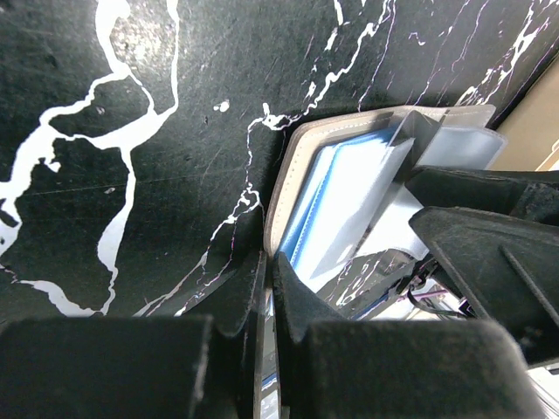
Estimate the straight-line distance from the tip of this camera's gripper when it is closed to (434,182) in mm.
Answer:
95

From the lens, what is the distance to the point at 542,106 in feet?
0.81

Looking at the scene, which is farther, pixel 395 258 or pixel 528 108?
pixel 395 258

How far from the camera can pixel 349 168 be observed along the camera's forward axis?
0.13 m

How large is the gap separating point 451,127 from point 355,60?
8.2 centimetres

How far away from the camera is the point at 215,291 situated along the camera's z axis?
0.10 meters

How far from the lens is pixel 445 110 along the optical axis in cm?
17.7

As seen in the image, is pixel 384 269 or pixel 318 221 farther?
pixel 384 269

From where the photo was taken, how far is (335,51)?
0.10 metres

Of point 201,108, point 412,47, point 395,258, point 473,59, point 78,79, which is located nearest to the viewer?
point 78,79

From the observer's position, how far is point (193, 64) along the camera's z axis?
76mm

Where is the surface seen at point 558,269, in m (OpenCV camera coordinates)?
(0.111, 0.022, 0.132)

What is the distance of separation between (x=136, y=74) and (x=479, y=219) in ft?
0.43

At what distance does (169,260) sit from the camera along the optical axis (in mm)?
115

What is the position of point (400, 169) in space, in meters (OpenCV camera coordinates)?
(0.061, -0.020, 0.163)

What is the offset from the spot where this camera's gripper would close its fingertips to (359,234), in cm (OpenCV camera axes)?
(4.7, -0.7, 2.9)

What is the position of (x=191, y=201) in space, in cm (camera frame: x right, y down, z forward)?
(-2.5, -0.3, 10.3)

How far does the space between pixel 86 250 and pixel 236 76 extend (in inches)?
2.35

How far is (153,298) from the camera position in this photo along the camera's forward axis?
12.2 centimetres

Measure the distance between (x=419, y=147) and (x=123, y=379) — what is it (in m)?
0.16

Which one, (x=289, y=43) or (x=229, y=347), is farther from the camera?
(x=289, y=43)

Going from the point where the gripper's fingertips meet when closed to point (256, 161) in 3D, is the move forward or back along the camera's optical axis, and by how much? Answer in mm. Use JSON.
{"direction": "back", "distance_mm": 39}

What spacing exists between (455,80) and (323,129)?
0.329ft

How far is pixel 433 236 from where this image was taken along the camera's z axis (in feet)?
0.47

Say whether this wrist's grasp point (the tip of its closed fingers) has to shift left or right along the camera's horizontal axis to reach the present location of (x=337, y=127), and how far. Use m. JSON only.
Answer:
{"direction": "right", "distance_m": 0.024}

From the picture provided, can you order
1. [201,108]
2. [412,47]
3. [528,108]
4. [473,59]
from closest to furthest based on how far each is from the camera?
[201,108]
[412,47]
[473,59]
[528,108]

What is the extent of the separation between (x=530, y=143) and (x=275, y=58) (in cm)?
24.7
